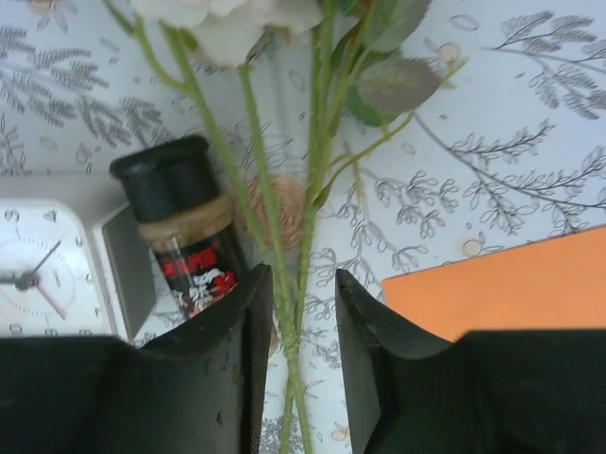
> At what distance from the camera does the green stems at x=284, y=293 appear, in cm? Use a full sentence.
From where the picture was taken, the green stems at x=284, y=293 is about 17.9 cm away.
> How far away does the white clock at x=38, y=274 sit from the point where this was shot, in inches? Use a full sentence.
Seen from the camera, the white clock at x=38, y=274 lies at a depth of 6.5 in.
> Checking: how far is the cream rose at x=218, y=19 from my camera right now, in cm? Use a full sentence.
Seen from the camera, the cream rose at x=218, y=19 lies at a depth of 12.2 cm.
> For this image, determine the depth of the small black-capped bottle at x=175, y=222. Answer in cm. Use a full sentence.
The depth of the small black-capped bottle at x=175, y=222 is 14.5 cm.
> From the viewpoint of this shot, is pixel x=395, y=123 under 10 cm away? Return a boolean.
False
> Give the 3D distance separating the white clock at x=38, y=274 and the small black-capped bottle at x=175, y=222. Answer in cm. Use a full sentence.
The distance from the white clock at x=38, y=274 to the small black-capped bottle at x=175, y=222 is 7.5 cm.
